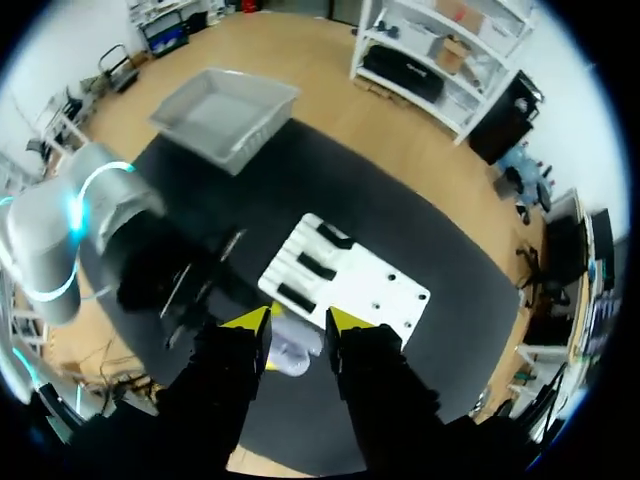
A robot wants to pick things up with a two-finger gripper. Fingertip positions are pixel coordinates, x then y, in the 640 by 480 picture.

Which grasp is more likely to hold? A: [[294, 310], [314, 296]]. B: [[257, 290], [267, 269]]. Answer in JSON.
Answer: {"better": "A", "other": "misses"}

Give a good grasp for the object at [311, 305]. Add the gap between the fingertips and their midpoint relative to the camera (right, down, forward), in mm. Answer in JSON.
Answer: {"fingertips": [[289, 307], [302, 287]], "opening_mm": 41, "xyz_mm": [-18, 109, 348]}

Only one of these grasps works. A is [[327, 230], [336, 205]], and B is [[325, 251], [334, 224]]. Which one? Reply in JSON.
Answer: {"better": "B", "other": "finger_hits_object"}

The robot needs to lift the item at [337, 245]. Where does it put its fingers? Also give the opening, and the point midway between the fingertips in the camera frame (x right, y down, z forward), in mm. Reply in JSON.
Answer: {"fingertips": [[327, 248], [337, 230]], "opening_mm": 38, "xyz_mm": [46, 11, 372]}

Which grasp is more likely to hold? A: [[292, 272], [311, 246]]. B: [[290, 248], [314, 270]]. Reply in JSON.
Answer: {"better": "A", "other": "finger_hits_object"}

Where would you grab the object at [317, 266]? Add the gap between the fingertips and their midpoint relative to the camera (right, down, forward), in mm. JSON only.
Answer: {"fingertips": [[308, 277], [321, 258]], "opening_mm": 41, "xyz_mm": [14, 58, 357]}

